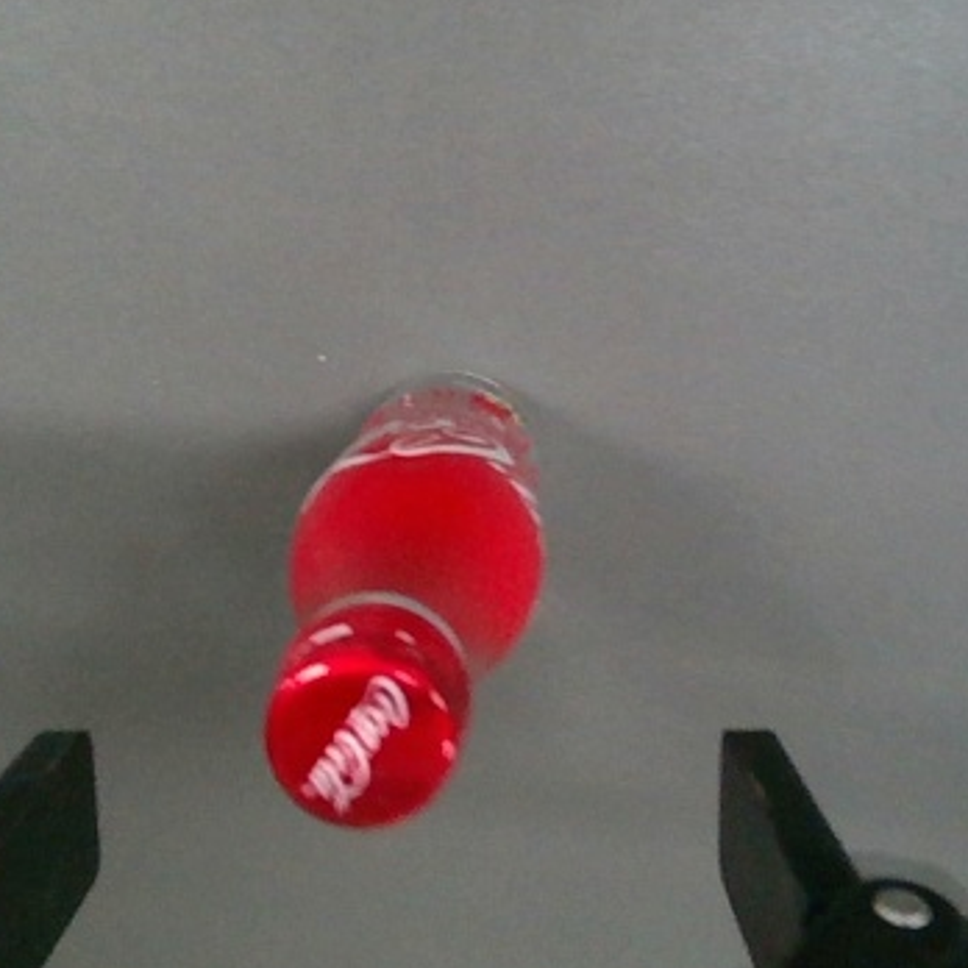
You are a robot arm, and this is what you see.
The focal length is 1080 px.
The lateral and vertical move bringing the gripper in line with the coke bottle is 2 mm right and 22 mm up.
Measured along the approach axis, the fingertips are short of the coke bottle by 29 mm.
